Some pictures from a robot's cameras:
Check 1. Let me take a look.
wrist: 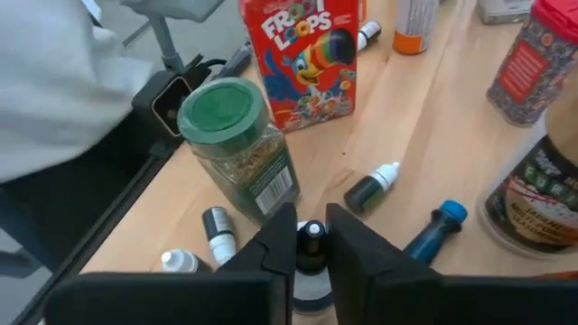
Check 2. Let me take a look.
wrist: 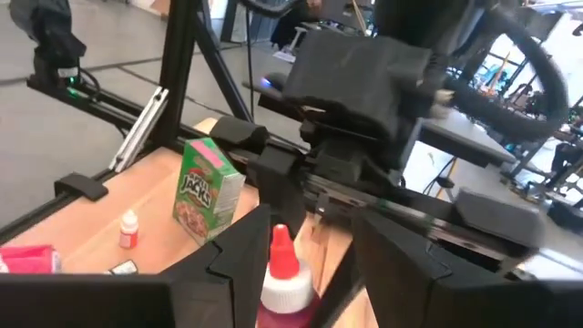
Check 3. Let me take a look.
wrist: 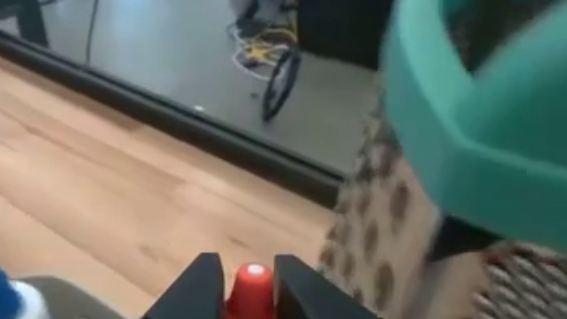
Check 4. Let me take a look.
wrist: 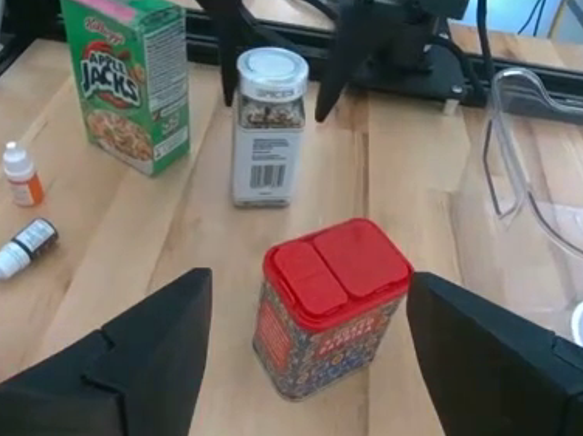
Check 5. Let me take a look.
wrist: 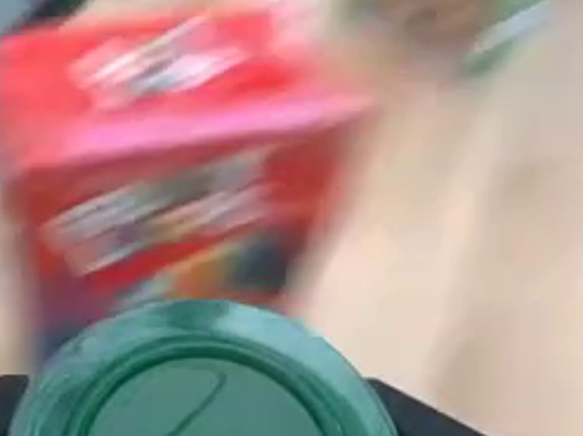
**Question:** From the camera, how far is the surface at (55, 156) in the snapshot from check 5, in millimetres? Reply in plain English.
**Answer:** 140 millimetres or so.

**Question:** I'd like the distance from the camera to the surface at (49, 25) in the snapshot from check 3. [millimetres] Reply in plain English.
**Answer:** Its depth is about 2720 millimetres.

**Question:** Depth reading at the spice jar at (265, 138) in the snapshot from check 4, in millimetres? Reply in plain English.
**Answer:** Approximately 316 millimetres.

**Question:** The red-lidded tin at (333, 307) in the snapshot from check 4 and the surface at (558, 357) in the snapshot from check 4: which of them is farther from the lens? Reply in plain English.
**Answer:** The red-lidded tin at (333, 307) in the snapshot from check 4 is farther.

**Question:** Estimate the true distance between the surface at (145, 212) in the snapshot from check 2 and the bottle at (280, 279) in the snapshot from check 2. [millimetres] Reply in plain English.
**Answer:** 316 millimetres or so.

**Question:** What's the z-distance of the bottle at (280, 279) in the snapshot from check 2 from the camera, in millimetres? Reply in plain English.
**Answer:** That's 143 millimetres.

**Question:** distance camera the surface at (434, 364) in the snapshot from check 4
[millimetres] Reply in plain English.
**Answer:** Roughly 94 millimetres from the viewpoint.

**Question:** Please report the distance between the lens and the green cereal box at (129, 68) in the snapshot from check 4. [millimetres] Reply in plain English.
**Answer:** Approximately 315 millimetres.

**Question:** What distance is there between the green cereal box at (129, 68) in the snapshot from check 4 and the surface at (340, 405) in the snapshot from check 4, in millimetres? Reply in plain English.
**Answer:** Around 240 millimetres.

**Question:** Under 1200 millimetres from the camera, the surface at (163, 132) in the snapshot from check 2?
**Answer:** Yes

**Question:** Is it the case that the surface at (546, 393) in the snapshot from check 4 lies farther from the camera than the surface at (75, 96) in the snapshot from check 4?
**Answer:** No

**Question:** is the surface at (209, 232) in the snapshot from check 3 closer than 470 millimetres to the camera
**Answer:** Yes

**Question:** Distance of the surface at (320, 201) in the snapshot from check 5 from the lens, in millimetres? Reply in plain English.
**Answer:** 180 millimetres.

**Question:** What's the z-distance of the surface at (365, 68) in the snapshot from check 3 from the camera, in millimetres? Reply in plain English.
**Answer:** The depth is 2476 millimetres.

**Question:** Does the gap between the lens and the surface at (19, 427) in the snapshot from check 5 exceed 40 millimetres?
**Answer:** Yes

